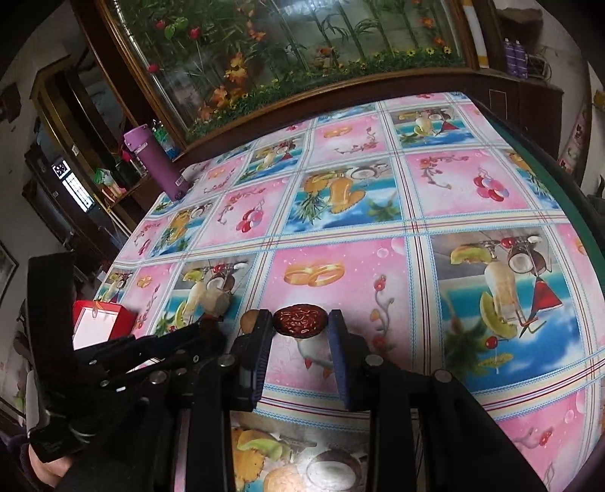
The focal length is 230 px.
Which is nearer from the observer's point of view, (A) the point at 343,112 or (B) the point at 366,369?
(B) the point at 366,369

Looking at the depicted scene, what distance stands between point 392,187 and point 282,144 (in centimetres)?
28.1

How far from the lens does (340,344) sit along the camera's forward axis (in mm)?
91

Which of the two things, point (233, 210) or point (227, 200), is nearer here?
point (233, 210)

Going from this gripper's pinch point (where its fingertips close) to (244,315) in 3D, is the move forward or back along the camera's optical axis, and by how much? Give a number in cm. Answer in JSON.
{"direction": "forward", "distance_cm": 3.8}

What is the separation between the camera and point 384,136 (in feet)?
1.03

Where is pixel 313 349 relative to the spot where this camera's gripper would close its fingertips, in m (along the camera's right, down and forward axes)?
(0.009, 0.029, 0.025)

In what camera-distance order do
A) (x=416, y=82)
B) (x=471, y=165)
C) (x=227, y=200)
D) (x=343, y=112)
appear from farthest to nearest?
(x=416, y=82), (x=343, y=112), (x=227, y=200), (x=471, y=165)

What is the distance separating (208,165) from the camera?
58.2 cm

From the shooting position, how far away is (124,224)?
1745 mm

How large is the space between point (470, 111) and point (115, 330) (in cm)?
64.3

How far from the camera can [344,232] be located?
0.21 meters

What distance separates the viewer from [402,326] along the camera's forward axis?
0.14m

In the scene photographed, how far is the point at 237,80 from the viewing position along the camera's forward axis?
0.96 meters

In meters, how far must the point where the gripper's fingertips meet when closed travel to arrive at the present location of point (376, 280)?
0.07

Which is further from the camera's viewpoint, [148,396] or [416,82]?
[416,82]

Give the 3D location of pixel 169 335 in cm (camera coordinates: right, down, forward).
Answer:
(-11.0, 6.7, 16.7)

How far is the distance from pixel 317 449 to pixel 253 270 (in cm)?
17.0

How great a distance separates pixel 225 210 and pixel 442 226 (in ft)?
0.98

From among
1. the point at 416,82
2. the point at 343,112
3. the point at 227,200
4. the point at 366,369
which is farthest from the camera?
the point at 416,82

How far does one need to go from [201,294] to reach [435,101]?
1.617ft

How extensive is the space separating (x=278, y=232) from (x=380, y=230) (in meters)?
0.11

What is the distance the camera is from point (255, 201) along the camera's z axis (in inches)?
12.75

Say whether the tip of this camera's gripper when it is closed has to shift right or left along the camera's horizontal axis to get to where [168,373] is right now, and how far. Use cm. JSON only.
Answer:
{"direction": "left", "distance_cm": 4.9}

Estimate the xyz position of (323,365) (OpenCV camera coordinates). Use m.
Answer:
(0.016, 0.073, 0.144)

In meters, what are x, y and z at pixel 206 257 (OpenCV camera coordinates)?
(-0.117, 0.003, 0.279)

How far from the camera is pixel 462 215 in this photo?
0.565ft
